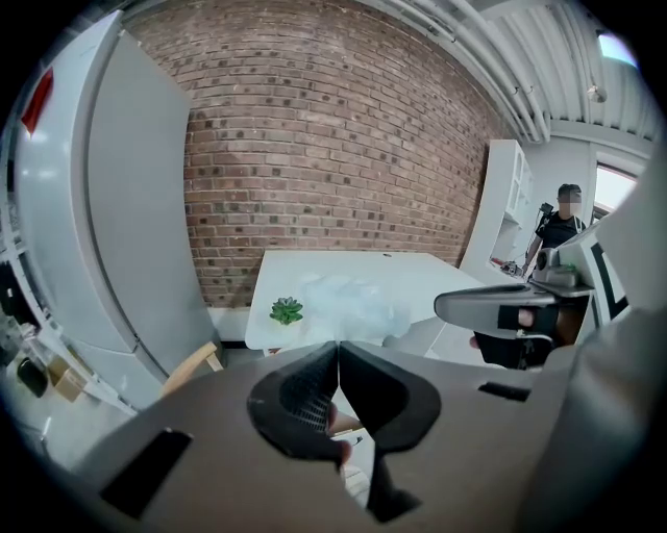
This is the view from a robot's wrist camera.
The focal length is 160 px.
Could you estimate how far the point at (315, 311) is from the camera?

The range from the camera to the point at (315, 311) is 11.3 cm.

What is the range offset of the point at (461, 214) behind the point at (361, 305)?

The extra depth of the point at (461, 214) over the point at (361, 305) is 107.7 cm.

Tell me the distance from the camera to the point at (244, 211).

The point at (244, 211) appears at a camera distance of 71.3 cm.

Work out how far the point at (456, 225) is from the camera's viewpoint.

From the viewpoint of this photo, the point at (456, 225) is 123.2 cm away.

Estimate the camera's range to the point at (330, 256).

Looking through the camera, the point at (330, 256) is about 87.3 cm away.

Let me know the depth of the point at (431, 339).

From the lens, the point at (431, 339) is about 79.1 cm away.

